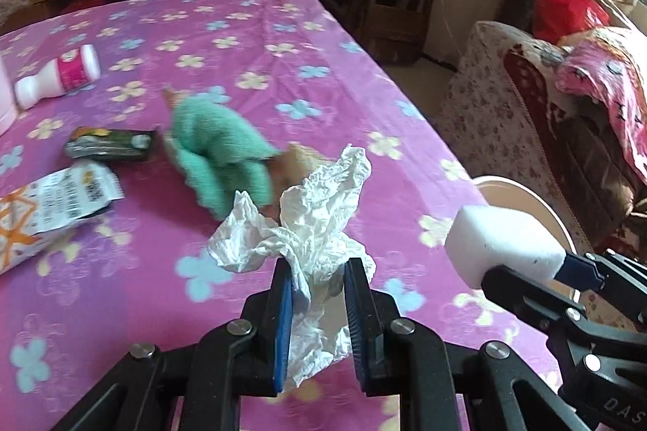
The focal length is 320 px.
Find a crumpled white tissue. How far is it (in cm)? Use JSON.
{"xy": [311, 225], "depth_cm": 11.3}
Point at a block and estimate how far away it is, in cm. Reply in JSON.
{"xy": [500, 245], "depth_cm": 11.8}
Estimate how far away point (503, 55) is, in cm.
68.5
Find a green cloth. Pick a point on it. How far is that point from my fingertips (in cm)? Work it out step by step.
Where the fingertips would meet: at (314, 269), depth ≈ 13.1 cm
Green cloth: at (224, 148), depth ≈ 21.1 cm
Ahead = object depth - fingertip depth = 21.1 - 13.1 = 8.0 cm
Right of the fingertips ≈ -6.3 cm
Down from the fingertips ≈ -6.2 cm
Total distance = √(ahead² + right² + down²) = √(8.0² + (-6.3)² + (-6.2)²) = 11.9 cm
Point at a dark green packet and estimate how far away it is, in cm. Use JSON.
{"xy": [111, 146], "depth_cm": 21.3}
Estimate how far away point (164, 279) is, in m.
0.183
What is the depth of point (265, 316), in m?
0.083
